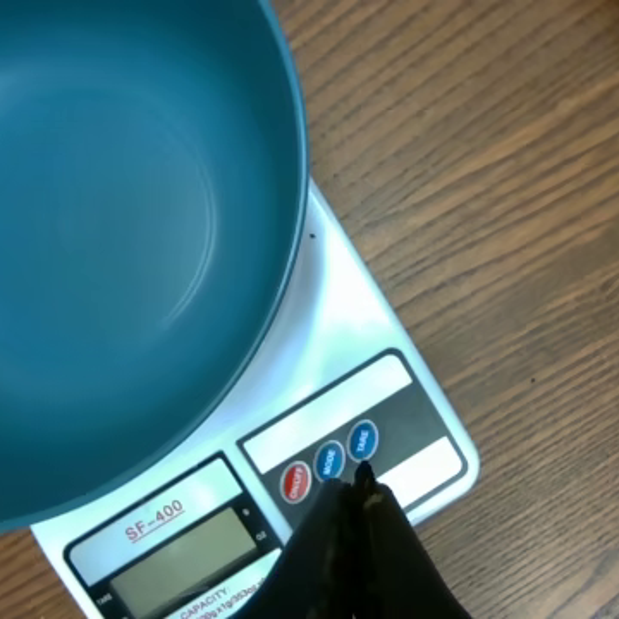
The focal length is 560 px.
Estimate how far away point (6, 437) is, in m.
0.165
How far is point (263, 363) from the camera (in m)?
0.202
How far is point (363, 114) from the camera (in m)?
0.232
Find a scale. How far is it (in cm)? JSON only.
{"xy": [164, 551], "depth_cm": 20.1}
